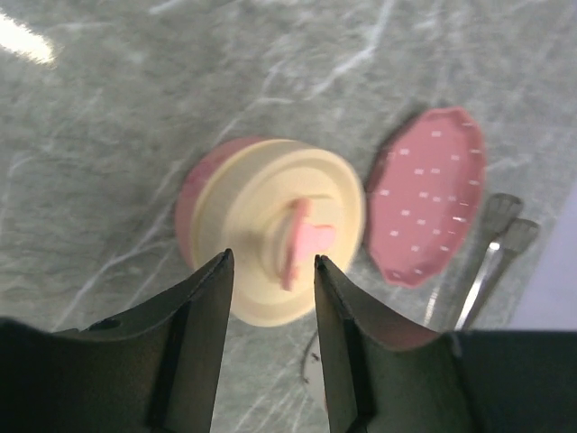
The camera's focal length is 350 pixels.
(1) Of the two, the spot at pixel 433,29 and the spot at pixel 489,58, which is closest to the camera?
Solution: spot at pixel 433,29
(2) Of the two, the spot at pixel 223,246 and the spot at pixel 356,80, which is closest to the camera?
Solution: spot at pixel 223,246
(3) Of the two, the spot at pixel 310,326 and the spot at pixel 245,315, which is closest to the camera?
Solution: spot at pixel 245,315
